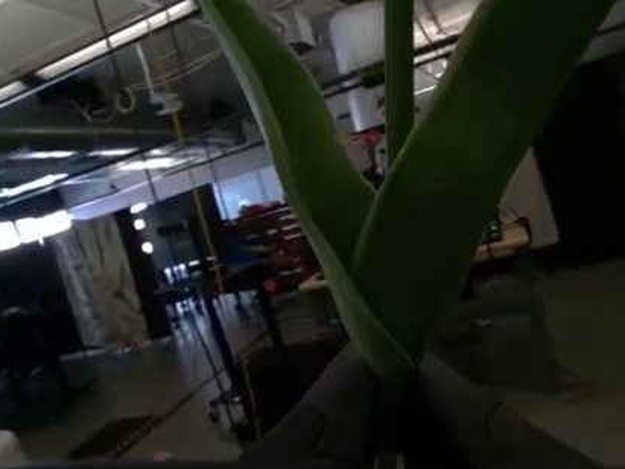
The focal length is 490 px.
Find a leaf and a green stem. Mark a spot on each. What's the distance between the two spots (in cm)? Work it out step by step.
Leaf: pixel (526, 37), depth ≈ 7.4 cm
Green stem: pixel (399, 23), depth ≈ 8.8 cm
Offset across the image ≈ 2.0 cm
Depth offset = 8.8 - 7.4 = 1.4 cm
Straight-line distance = sqrt(offset across the image^2 + depth offset^2) = sqrt(2.0^2 + 1.4^2) = 2.4 cm
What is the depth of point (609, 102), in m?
4.187
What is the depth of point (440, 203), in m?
0.083
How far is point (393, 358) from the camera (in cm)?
8.8
